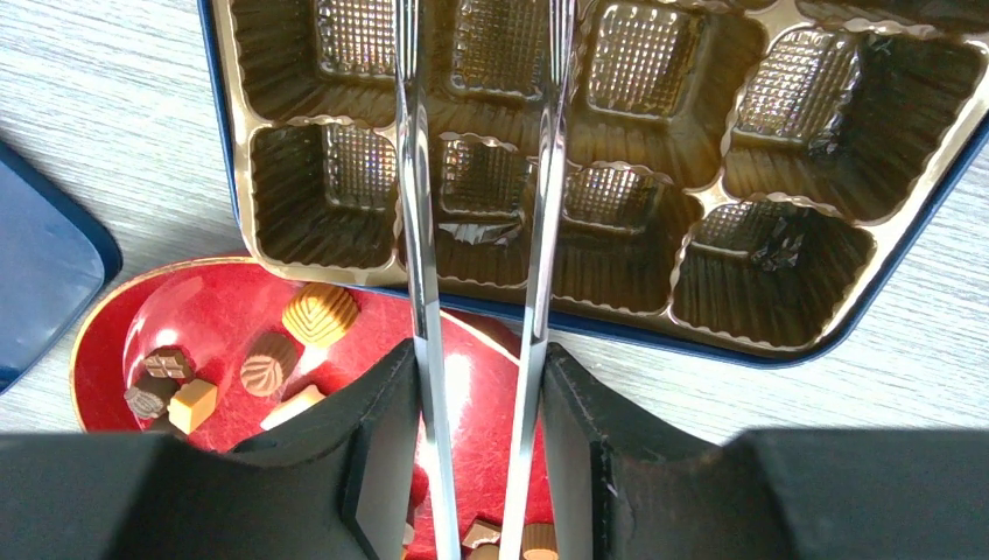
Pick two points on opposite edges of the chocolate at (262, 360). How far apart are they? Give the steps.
Actual size ≈ 2.1 cm
Edge pixels: (249, 352), (285, 376)
Size in the image = √((285 - 249)² + (376 - 352)²) = 43 px
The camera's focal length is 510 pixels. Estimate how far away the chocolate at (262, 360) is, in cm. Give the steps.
Depth = focal length × actual size / size in the image = 510 × 2.1 / 43 = 24.9 cm
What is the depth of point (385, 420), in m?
0.088
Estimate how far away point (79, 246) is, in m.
0.245
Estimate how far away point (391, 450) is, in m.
0.094
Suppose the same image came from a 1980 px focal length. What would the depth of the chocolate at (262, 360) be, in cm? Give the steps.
Depth = focal length × actual size / size in the image = 1980 × 2.1 / 43 = 96.7 cm
